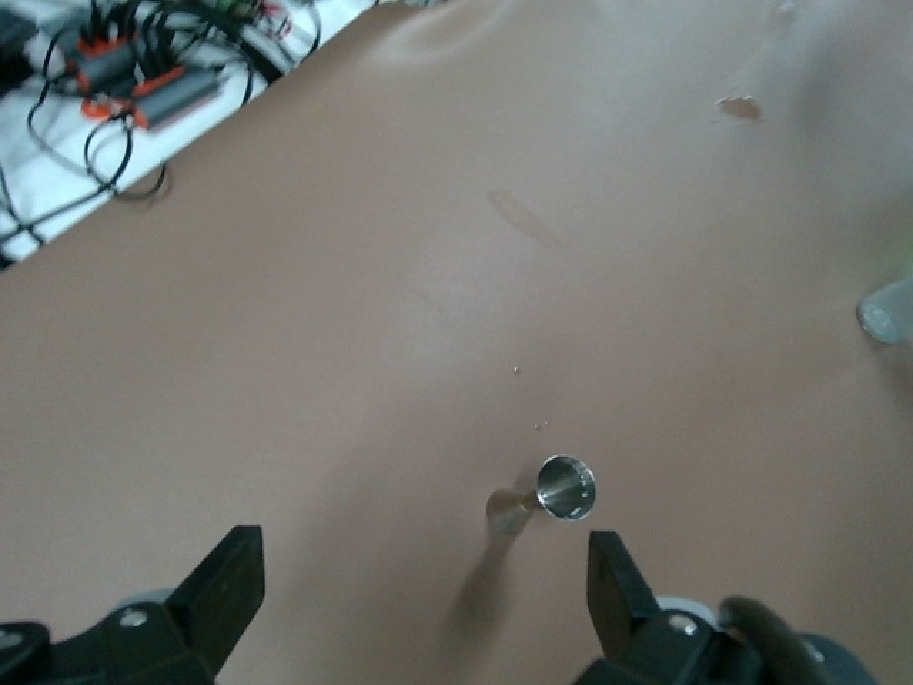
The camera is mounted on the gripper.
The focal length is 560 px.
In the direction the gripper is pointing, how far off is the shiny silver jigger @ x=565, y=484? 10.1 inches from the fingertips.
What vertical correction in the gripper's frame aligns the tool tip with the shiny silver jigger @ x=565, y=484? Shift 2.6 inches down.
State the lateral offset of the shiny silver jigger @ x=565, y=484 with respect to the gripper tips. Maybe 3.6 inches to the right.
